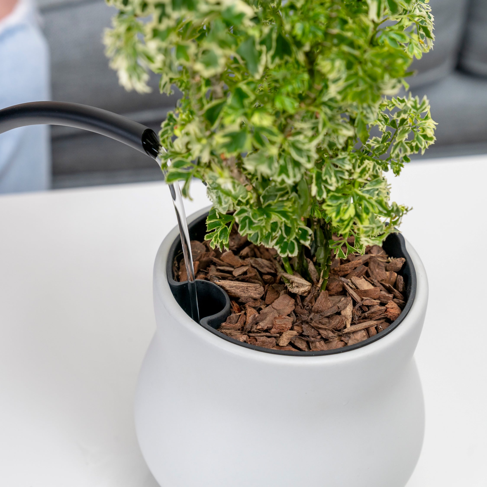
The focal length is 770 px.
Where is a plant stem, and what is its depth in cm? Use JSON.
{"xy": [326, 256], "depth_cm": 49.0}
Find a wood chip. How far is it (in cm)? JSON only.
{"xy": [241, 289], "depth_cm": 48.6}
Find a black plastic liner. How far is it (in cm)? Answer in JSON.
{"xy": [222, 305], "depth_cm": 47.6}
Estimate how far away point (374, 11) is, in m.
0.373
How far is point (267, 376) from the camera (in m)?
0.419
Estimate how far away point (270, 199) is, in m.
0.422
